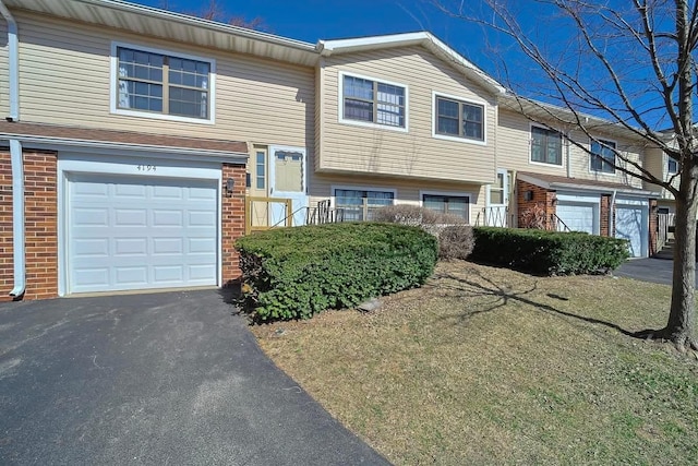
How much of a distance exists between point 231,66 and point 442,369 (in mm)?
8581

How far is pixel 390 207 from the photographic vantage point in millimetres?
8500

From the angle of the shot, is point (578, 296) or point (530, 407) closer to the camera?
point (530, 407)

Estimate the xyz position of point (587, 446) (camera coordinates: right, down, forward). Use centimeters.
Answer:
(188, 169, 256)

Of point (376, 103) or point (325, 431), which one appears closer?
point (325, 431)

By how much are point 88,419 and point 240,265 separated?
129 inches

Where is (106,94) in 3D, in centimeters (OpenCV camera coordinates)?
(-546, -312, 730)

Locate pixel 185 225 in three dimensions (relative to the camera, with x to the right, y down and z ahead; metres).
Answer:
(-3.45, -0.16, 6.85)

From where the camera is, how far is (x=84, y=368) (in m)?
3.56

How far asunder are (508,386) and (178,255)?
6375 millimetres

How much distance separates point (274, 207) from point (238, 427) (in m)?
6.26

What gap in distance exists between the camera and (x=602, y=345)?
14.2ft

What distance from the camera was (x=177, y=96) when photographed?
25.9ft

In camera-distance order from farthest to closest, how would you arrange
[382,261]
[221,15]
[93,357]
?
[221,15] → [382,261] → [93,357]

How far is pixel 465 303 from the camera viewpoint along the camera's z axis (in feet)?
17.7

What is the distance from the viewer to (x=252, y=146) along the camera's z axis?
340 inches

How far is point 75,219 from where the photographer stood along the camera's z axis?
6.18 m

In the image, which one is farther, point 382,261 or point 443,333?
point 382,261

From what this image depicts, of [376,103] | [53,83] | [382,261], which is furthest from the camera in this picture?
[376,103]

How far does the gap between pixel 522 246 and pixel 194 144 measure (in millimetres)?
8146

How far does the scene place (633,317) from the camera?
5.36 meters

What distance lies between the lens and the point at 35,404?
2.90m

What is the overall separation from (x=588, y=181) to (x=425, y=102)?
858 centimetres
